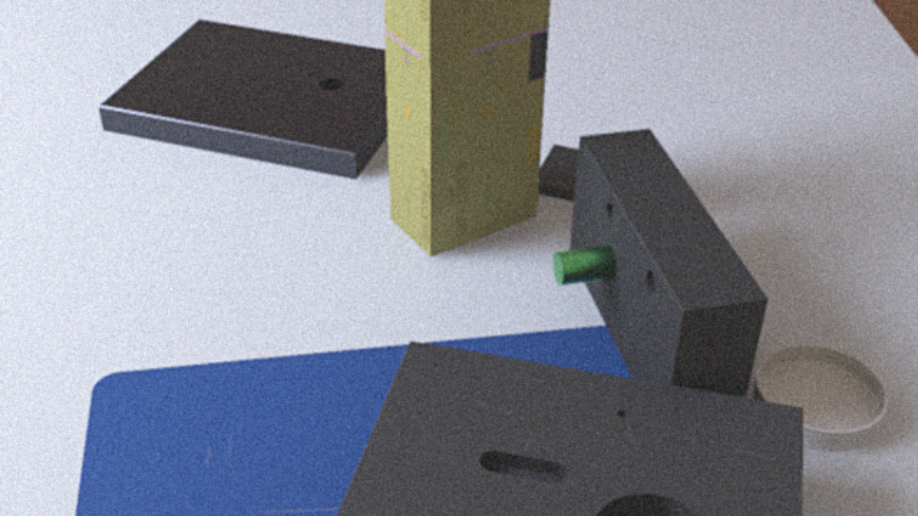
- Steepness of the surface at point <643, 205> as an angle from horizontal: 0 degrees
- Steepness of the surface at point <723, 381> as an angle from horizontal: 90 degrees
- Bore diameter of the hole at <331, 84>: 0.016 meters
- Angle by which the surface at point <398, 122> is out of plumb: 0 degrees
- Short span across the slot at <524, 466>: 0.011 meters
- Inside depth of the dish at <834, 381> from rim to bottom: 0.009 meters
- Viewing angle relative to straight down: 53 degrees
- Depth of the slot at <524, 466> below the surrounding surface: 0.008 meters
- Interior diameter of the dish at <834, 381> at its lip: 0.056 meters
